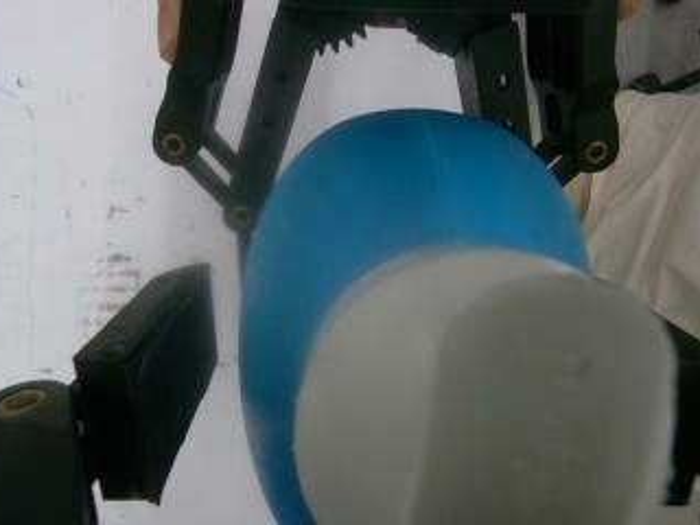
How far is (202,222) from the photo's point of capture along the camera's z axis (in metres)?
0.33

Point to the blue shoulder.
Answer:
(410, 184)

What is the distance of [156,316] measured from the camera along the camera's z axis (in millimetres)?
97

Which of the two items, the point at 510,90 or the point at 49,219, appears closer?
the point at 510,90

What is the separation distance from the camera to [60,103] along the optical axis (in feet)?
1.06

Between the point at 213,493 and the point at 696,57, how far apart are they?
1191 millimetres

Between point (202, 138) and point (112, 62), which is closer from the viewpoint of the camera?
point (202, 138)

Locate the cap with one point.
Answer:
(484,394)

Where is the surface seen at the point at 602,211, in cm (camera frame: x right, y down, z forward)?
(22.2, -4.5, 42.8)

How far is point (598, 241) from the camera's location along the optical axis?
1.395 ft

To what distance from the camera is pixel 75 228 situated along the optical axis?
1.055 feet

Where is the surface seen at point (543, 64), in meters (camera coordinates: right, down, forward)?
(0.036, -0.037, 0.090)

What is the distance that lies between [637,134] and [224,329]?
387 mm

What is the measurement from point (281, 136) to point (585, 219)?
0.41m

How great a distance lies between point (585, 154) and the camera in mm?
90

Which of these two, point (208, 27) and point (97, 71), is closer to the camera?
point (208, 27)

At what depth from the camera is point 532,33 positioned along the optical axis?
3.55 inches

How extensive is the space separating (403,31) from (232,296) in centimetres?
21.7

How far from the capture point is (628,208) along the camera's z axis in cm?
41.1
